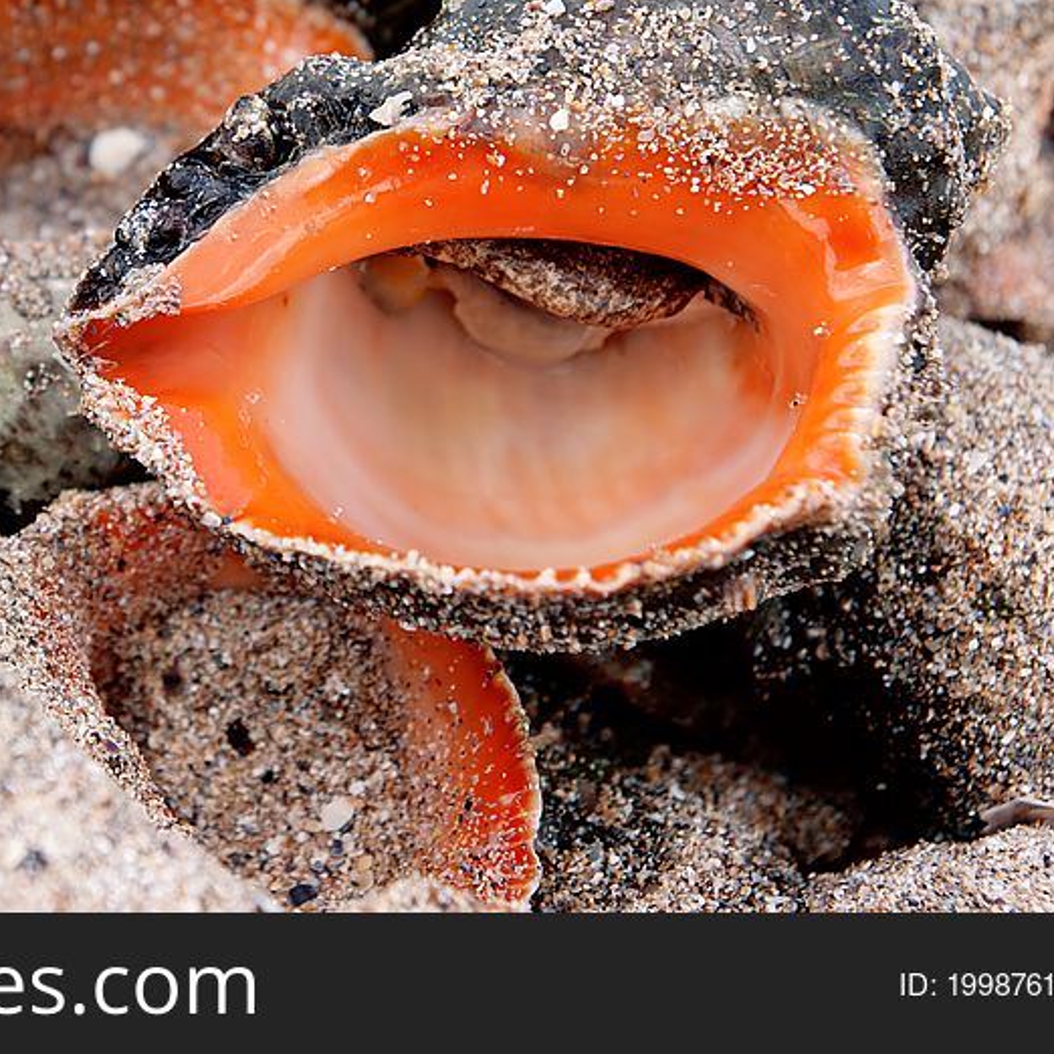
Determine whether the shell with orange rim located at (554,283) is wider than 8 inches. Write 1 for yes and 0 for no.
0
